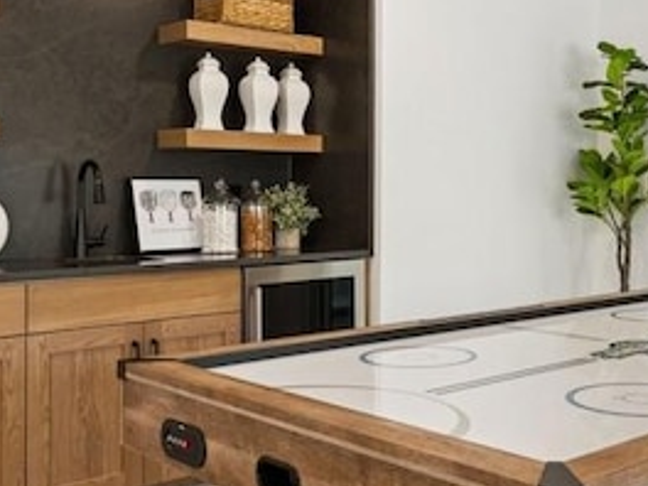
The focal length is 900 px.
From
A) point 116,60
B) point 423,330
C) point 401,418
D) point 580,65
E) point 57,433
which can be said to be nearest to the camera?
point 401,418

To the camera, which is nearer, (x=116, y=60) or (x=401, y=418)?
(x=401, y=418)

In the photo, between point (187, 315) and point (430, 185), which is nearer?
point (187, 315)

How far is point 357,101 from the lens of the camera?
4.20 m

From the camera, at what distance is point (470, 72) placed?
4456 mm

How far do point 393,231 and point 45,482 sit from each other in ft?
5.71

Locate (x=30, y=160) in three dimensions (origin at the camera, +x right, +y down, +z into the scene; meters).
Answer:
(-1.16, -0.34, 3.89)

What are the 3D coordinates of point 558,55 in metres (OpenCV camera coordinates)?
(1.31, -1.06, 4.87)

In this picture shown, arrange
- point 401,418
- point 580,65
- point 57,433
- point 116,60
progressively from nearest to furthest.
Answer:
1. point 401,418
2. point 57,433
3. point 116,60
4. point 580,65

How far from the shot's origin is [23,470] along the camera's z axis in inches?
130

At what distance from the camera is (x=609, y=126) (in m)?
4.65

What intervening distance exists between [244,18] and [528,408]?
2.94 m

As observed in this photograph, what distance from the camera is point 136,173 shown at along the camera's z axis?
4160mm

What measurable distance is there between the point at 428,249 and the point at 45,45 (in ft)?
6.14

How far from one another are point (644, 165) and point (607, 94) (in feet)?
1.42

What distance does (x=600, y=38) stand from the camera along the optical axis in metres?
5.09

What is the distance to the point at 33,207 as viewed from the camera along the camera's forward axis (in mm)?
3905

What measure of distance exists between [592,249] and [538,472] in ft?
13.9

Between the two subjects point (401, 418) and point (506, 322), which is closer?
point (401, 418)

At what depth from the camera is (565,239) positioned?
4.96 meters

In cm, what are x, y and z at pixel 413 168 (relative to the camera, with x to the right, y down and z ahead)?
(43, -36, 424)

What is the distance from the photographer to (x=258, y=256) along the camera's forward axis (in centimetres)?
386

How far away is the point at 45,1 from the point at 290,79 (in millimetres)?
1076
